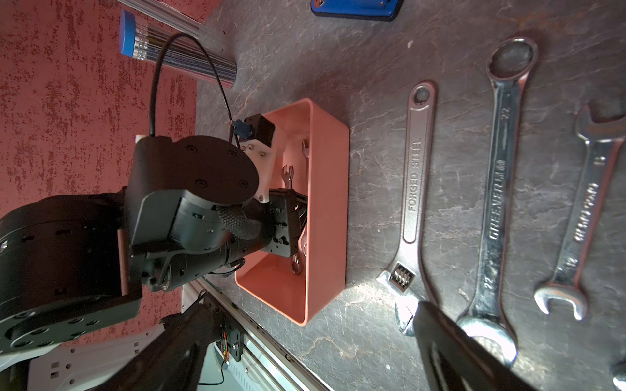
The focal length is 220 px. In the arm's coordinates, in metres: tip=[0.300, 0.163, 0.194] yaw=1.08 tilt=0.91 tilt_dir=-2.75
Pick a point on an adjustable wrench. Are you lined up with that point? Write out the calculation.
Adjustable wrench: pixel (415, 189)
Where the gripper would land if lowered straight down: (436, 254)
Gap right in the image ~ -0.017 m
Gap up in the image ~ 0.064 m
Image right, in the arm's axes = (cos(yaw), sin(yaw)) = (cos(1.08), sin(1.08)) = (0.471, 0.882)
Image up, in the arm's axes = (-sin(yaw), cos(yaw)) = (-0.882, 0.471)
Move = gap right * image right + gap up * image up = -0.017 * (0.471, 0.882) + 0.064 * (-0.882, 0.471) = (-0.064, 0.015) m
Goal = tip + move = (0.300, 0.163) + (-0.064, 0.015) = (0.236, 0.178) m
Length of the move = sqrt((-0.064)**2 + 0.015**2) = 0.066 m
Lined up (within 0.02 m)? 0.066 >= 0.02, so no
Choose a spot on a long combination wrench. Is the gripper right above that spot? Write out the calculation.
Long combination wrench: pixel (500, 189)
Where the gripper would land if lowered straight down: (436, 254)
Gap right in the image ~ 0.052 m
Gap up in the image ~ 0.061 m
Image right, in the arm's axes = (cos(yaw), sin(yaw)) = (cos(1.08), sin(1.08)) = (0.471, 0.882)
Image up, in the arm's axes = (-sin(yaw), cos(yaw)) = (-0.882, 0.471)
Move = gap right * image right + gap up * image up = 0.052 * (0.471, 0.882) + 0.061 * (-0.882, 0.471) = (-0.029, 0.075) m
Goal = tip + move = (0.300, 0.163) + (-0.029, 0.075) = (0.271, 0.238) m
Length of the move = sqrt((-0.029)**2 + 0.075**2) = 0.080 m
Lined up (within 0.02 m)? 0.080 >= 0.02, so no
